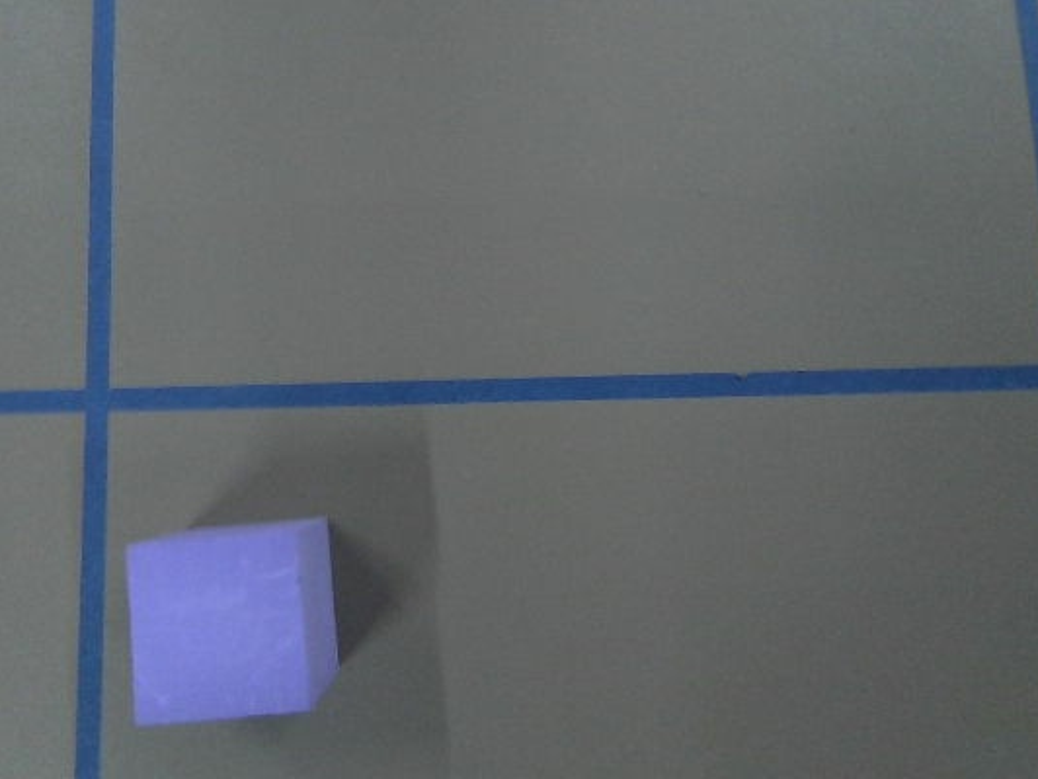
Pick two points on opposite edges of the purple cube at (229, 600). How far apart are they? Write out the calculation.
True size ≈ 6.2 cm
Edge pixels: (223, 527), (239, 716)
Apparent size = √((239 − 223)² + (716 − 527)²) = 190 px
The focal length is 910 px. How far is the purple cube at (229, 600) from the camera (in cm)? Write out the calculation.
Depth = focal length × true size / apparent size = 910 × 6.2 / 190 = 29.7 cm
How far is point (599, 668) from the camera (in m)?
0.358
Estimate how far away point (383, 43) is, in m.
0.396
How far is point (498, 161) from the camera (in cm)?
38.7
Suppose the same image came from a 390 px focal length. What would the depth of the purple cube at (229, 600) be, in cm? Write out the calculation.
Depth = focal length × true size / apparent size = 390 × 6.2 / 190 = 12.7 cm
